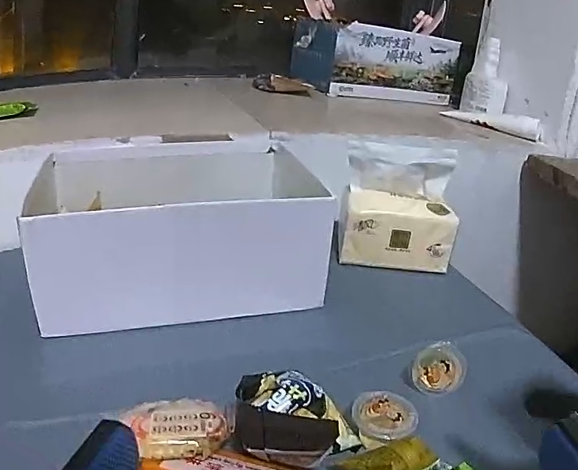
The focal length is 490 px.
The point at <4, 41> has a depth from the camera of 34.9 inches.
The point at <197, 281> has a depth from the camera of 16.7 inches.
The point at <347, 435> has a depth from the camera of 12.1 inches.
